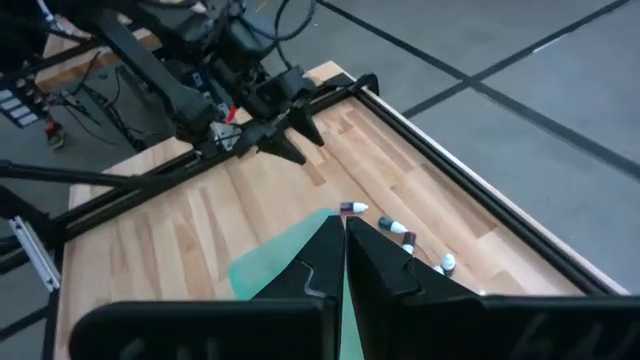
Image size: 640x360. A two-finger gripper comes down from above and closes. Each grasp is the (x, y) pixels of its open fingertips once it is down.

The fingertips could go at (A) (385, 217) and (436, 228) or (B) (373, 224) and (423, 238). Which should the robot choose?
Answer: B

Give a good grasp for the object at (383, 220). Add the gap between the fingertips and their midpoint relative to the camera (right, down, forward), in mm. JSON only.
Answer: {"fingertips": [[391, 239], [406, 224]], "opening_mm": 38, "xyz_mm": [132, 88, 532]}

